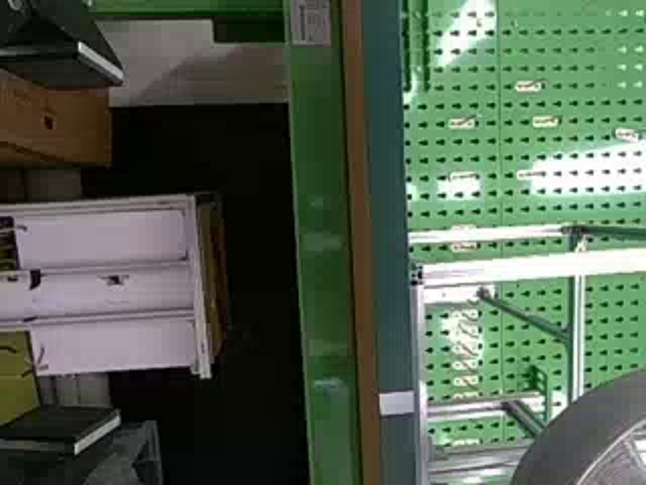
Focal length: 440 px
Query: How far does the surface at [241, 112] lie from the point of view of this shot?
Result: 120.8 cm.
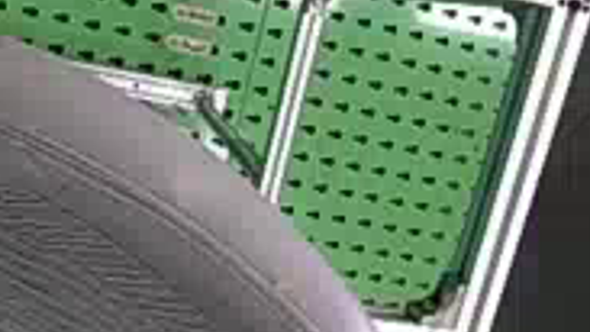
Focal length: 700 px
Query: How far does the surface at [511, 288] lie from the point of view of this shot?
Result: 153.6 cm.
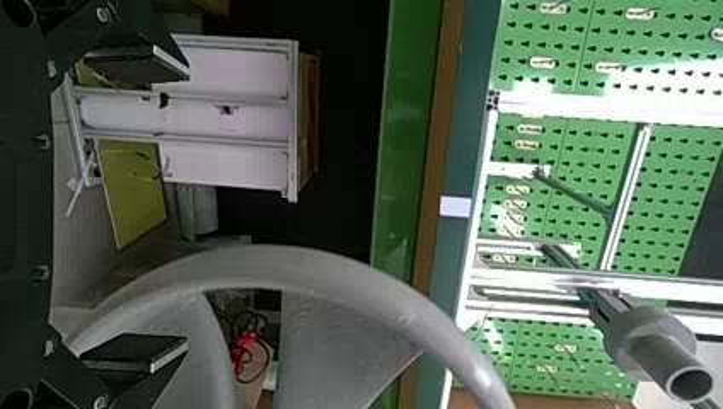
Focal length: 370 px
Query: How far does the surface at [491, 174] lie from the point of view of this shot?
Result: 121.9 cm.
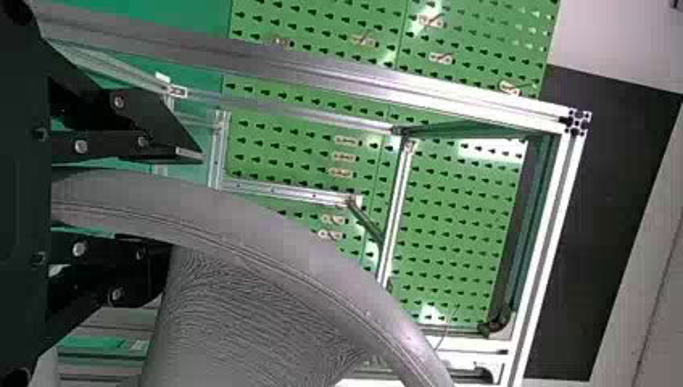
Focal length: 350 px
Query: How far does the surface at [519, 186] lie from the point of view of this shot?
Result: 122.3 cm.
